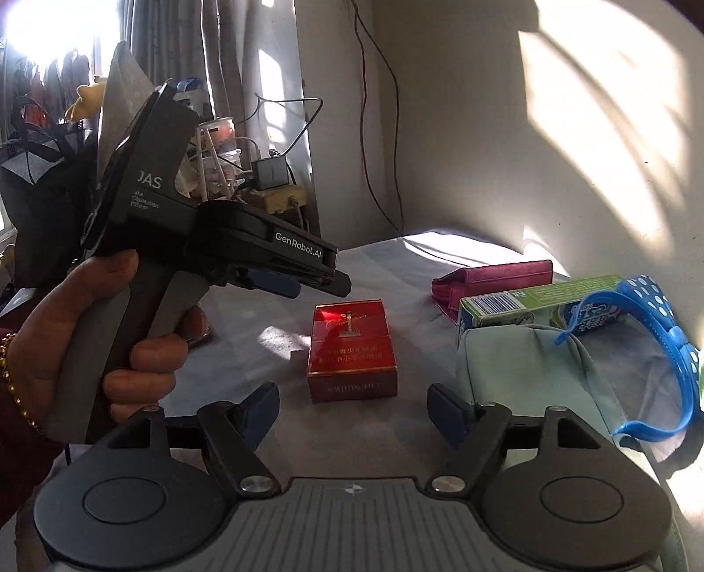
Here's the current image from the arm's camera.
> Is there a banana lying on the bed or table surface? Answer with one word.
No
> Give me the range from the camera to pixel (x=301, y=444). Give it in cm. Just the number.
17.7
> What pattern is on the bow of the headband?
The bow has white polka dots on it.
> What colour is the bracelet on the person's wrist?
The bracelet is gold.
